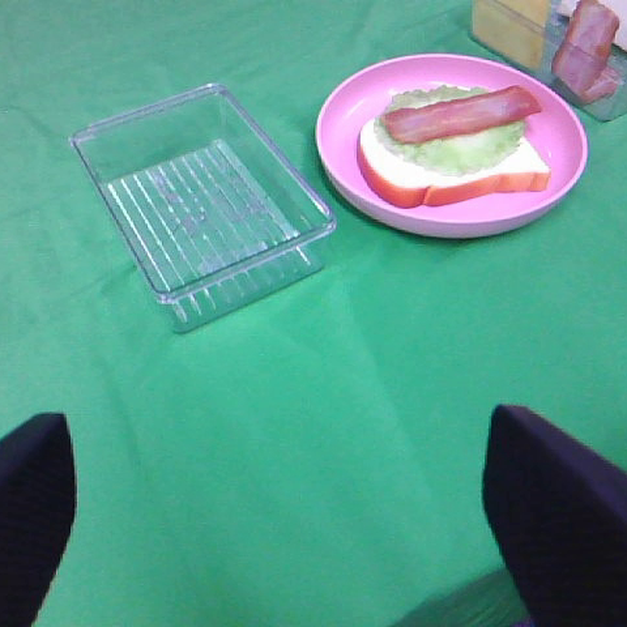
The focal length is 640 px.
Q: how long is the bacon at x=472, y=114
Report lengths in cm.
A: 12.7 cm
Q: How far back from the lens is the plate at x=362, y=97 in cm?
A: 57.3 cm
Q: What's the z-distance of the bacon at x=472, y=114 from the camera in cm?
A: 53.1 cm
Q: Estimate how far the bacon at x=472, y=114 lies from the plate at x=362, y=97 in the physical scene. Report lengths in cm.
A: 9.8 cm
